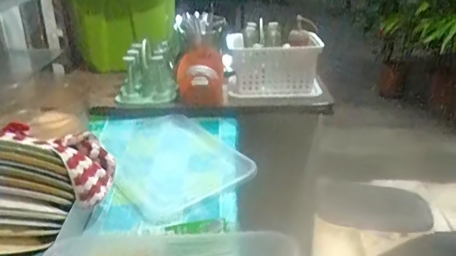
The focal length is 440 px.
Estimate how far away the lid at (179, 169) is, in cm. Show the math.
Opposite edges: (116, 168), (257, 168)
True span ≈ 31.6 cm
Span in the image = 257 - 116 = 141 px
Depth = focal length * true span / span in the image = 440 * 31.6 / 141 = 98.6 cm
